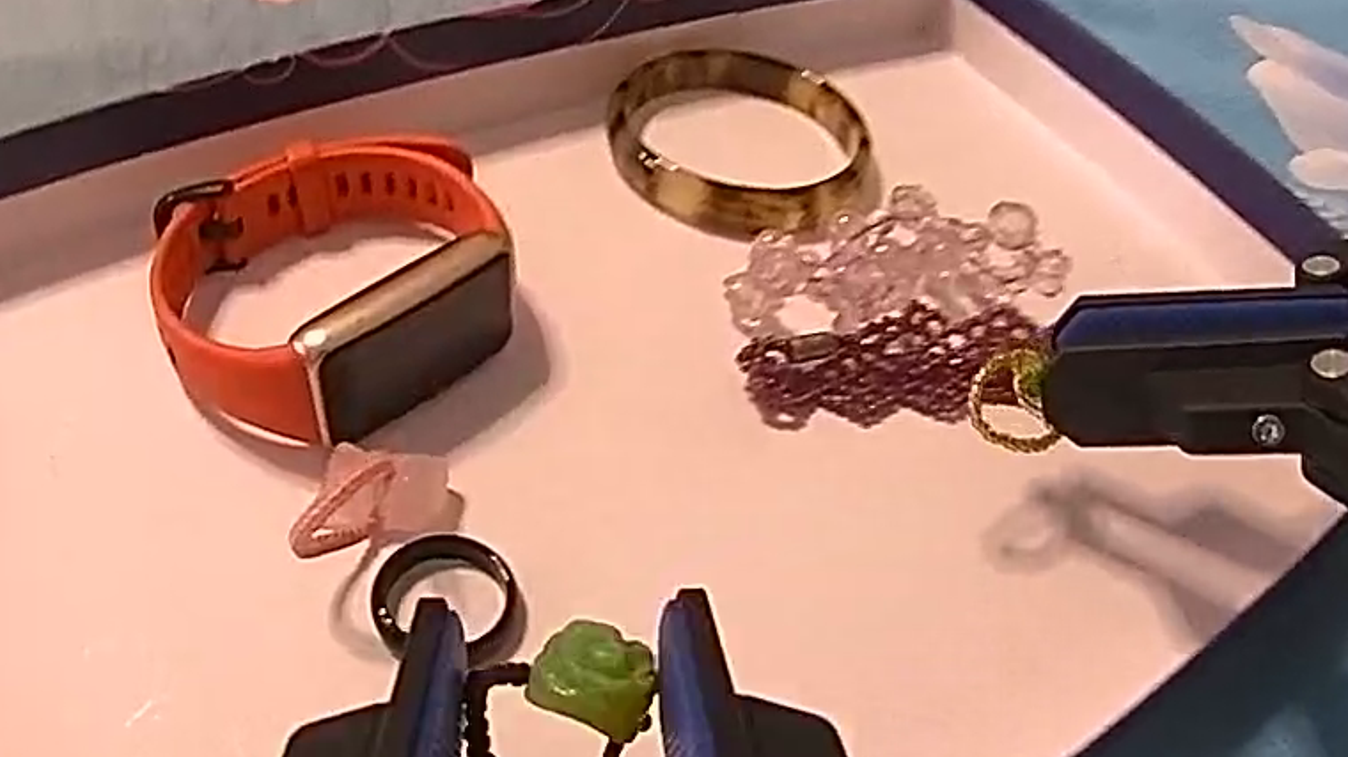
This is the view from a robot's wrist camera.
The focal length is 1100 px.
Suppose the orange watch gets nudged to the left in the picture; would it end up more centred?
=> no
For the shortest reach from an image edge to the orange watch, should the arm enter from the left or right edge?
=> left
